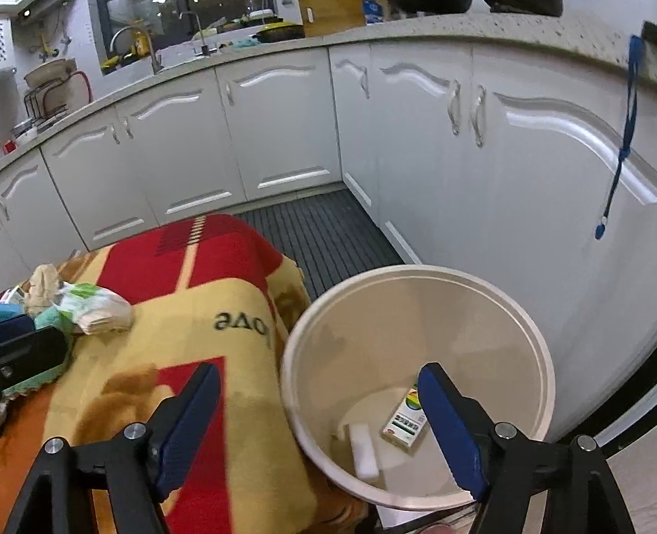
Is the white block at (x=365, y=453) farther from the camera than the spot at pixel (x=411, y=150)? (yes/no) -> No
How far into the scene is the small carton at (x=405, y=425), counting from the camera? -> 41.3 cm
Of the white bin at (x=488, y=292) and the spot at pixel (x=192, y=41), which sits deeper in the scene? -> The spot at pixel (x=192, y=41)
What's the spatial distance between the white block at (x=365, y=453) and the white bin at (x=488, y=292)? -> 26.2 cm
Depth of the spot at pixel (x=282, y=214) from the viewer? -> 136.6 cm
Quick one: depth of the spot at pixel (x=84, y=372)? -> 19.2 cm
